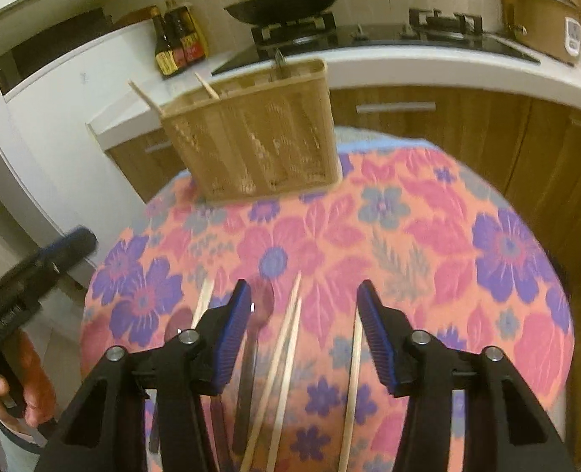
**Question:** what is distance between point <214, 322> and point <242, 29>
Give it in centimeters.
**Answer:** Roughly 104.9 centimeters

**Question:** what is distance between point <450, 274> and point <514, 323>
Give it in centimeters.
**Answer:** Roughly 8.4 centimeters

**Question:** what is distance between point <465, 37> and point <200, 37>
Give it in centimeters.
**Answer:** Roughly 86.9 centimeters

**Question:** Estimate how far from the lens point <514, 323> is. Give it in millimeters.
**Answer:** Roughly 160 millimeters

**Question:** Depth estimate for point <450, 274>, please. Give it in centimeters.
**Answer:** Roughly 20.9 centimeters

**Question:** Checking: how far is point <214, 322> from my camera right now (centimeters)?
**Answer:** Roughly 9.0 centimeters

